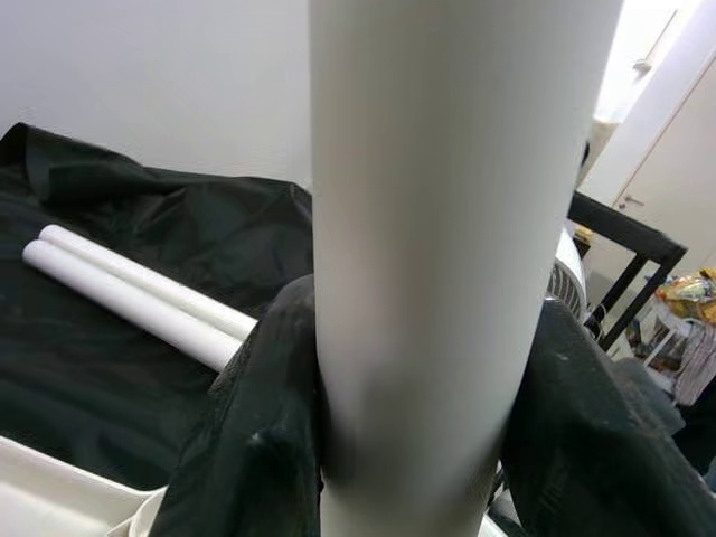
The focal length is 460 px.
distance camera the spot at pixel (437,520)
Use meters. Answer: Approximately 0.072 m.
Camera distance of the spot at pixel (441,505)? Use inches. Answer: Approximately 2.7 in.
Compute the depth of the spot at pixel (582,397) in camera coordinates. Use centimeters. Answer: Approximately 5.8 cm.
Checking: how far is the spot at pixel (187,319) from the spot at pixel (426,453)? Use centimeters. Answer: Approximately 46.0 cm.
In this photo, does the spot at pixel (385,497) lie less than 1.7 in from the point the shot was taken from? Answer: No.
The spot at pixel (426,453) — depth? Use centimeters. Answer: Approximately 6.2 cm.
